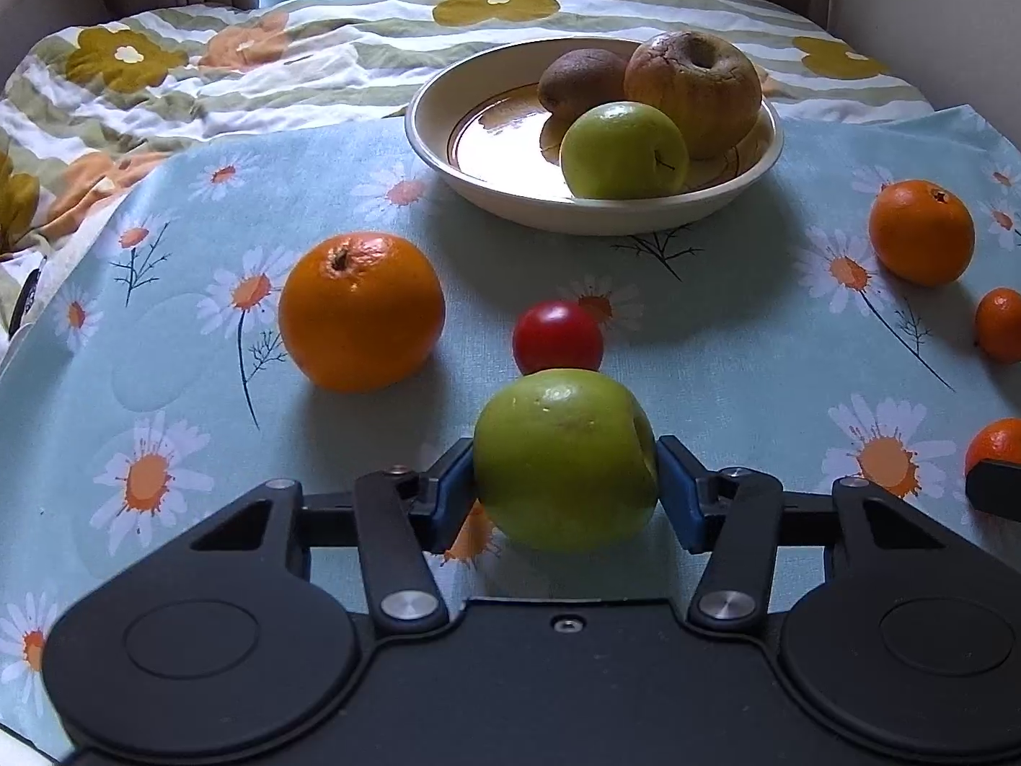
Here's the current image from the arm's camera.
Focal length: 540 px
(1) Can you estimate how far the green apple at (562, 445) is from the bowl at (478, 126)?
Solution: About 9.3 inches.
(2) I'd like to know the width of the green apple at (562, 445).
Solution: About 1.8 inches.
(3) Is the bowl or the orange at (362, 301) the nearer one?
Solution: The orange.
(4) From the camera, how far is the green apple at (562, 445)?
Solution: About 4.8 inches.
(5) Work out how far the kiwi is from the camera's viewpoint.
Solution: About 11.1 inches.
